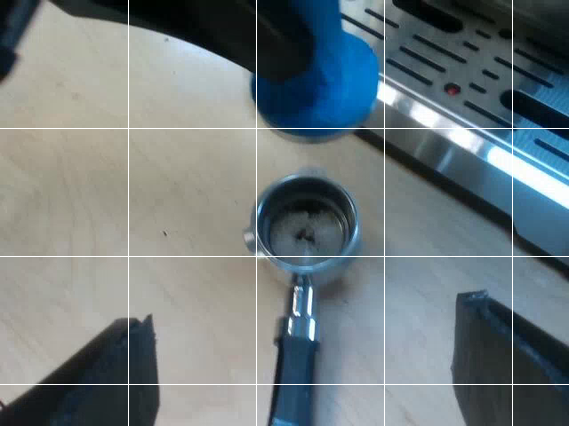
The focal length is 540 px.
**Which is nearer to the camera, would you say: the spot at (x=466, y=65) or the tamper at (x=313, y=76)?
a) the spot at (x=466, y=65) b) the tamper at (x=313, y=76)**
b) the tamper at (x=313, y=76)

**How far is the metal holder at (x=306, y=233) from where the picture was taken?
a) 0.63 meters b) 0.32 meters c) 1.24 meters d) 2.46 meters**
b) 0.32 meters

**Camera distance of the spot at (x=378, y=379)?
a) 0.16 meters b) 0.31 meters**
b) 0.31 meters

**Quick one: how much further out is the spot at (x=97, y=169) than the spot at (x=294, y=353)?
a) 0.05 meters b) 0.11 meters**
b) 0.11 meters

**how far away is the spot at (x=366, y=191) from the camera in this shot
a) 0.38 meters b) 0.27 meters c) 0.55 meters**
a) 0.38 meters

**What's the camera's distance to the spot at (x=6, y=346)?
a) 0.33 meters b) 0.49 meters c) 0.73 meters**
a) 0.33 meters

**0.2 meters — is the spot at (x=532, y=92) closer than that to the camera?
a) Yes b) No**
b) No

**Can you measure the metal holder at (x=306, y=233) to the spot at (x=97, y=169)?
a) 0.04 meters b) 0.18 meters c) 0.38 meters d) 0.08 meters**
b) 0.18 meters

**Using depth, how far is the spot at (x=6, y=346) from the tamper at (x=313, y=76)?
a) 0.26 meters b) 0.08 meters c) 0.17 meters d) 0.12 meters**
a) 0.26 meters

